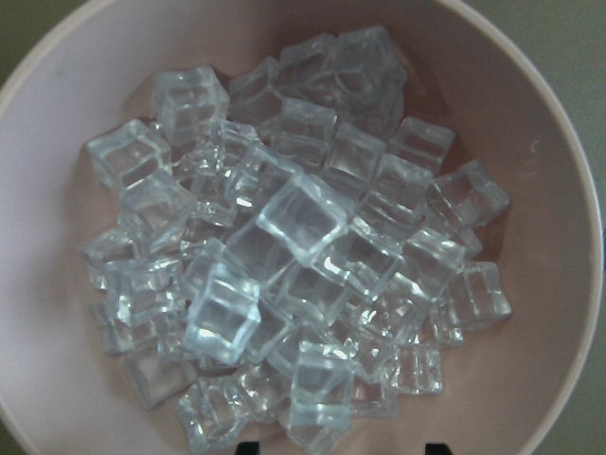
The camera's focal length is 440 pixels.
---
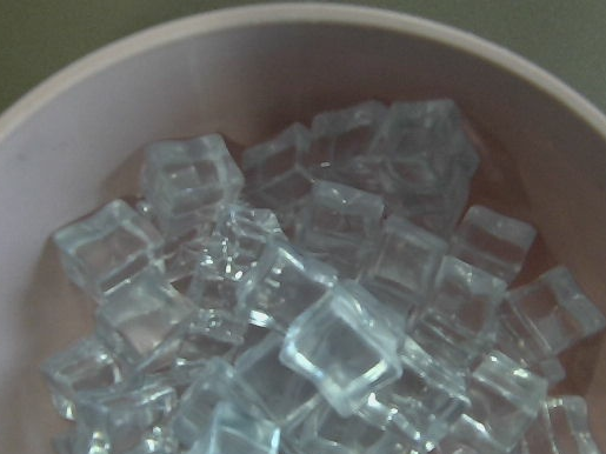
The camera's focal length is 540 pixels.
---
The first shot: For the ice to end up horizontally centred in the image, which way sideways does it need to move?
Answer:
right
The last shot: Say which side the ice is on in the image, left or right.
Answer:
left
